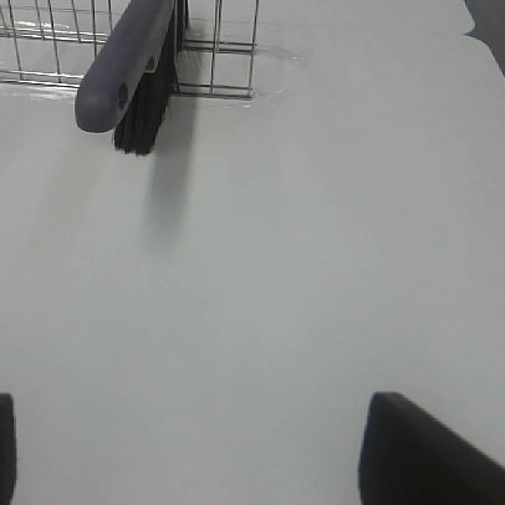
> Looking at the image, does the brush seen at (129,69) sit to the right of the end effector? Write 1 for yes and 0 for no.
0
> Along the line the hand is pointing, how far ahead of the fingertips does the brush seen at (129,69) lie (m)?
Estimated 0.311m.
